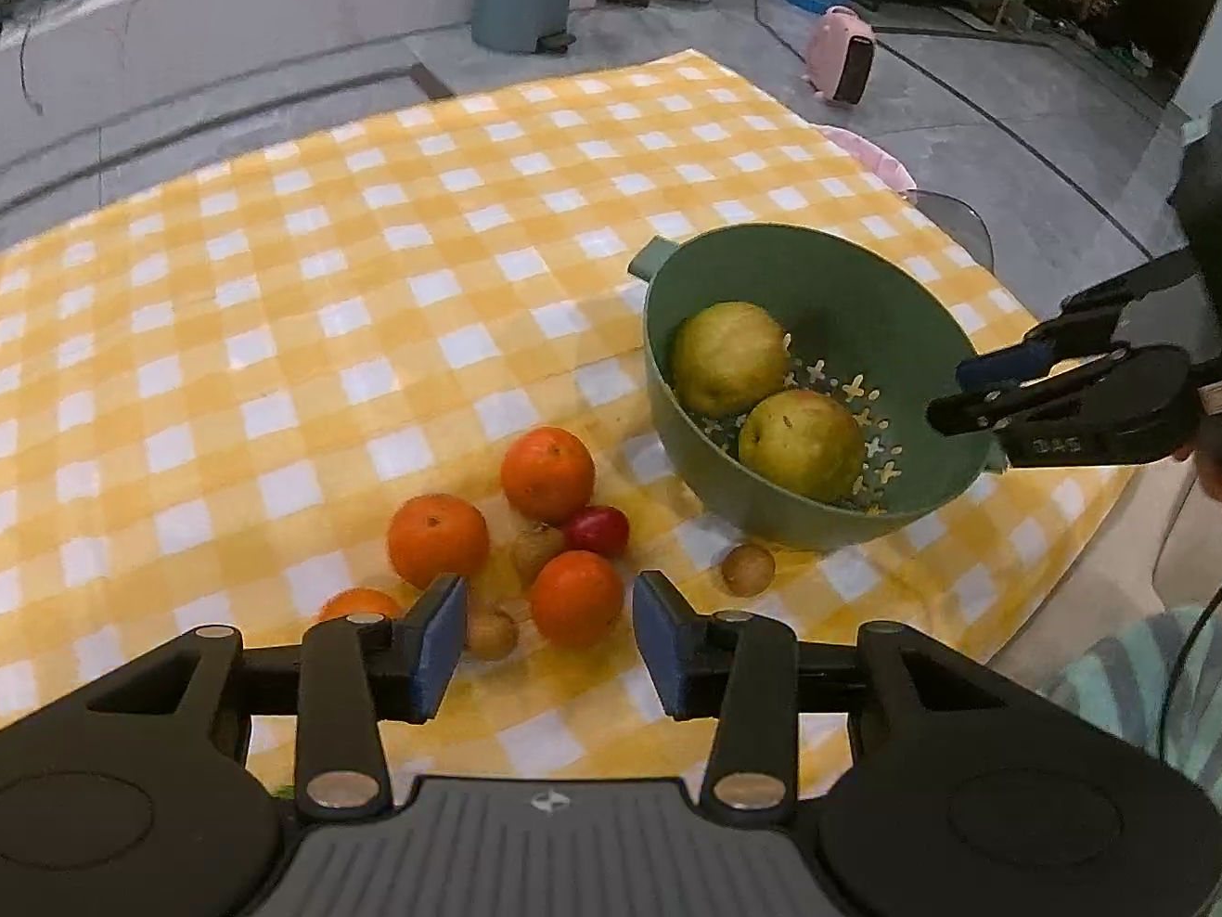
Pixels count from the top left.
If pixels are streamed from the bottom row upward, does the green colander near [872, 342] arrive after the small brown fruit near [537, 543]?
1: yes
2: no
1: yes
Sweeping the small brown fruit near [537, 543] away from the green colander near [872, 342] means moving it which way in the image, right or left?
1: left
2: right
1: left
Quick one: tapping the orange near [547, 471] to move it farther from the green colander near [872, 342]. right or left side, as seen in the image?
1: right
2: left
1: right
